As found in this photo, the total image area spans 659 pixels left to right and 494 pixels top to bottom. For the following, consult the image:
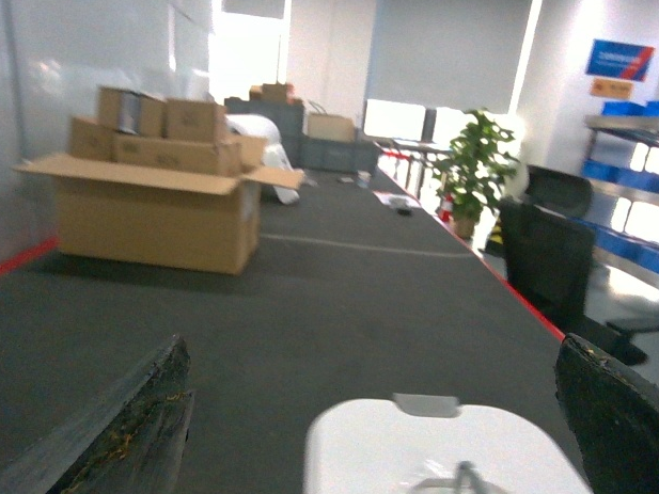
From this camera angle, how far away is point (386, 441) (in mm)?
375

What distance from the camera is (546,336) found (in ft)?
3.162

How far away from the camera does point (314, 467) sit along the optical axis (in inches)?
13.67

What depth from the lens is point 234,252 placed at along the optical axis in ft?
3.550

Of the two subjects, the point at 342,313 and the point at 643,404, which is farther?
the point at 342,313

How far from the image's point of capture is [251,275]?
3.654 ft

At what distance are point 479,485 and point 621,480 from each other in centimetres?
25.8

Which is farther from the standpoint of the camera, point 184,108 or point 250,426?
point 184,108

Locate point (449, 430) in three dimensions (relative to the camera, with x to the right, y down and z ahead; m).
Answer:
(0.111, 0.172, 0.394)

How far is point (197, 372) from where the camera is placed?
0.705 metres

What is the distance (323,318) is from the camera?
93.5cm

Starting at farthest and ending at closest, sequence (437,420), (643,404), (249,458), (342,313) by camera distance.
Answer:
1. (342,313)
2. (249,458)
3. (437,420)
4. (643,404)

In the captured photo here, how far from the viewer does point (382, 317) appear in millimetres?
971

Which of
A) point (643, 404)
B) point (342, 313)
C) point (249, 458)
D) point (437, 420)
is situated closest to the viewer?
point (643, 404)

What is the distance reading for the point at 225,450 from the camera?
0.553 meters

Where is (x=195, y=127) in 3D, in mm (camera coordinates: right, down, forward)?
(-324, -290, 1058)

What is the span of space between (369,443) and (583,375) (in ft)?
1.046

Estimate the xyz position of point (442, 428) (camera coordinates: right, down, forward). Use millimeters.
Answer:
(106, 171, 397)

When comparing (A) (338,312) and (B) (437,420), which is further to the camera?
(A) (338,312)

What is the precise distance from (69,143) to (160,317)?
0.531m

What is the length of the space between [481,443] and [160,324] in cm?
64.7
